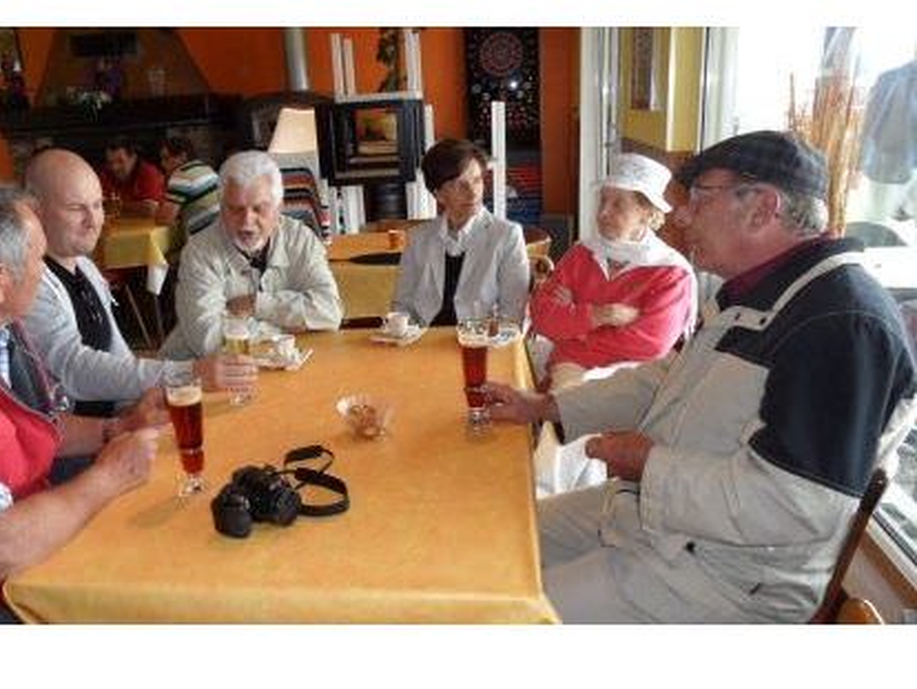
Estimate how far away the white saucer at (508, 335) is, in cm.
211.3
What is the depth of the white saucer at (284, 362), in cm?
196.2
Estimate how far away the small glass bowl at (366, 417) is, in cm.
152.0
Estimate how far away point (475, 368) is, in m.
1.555
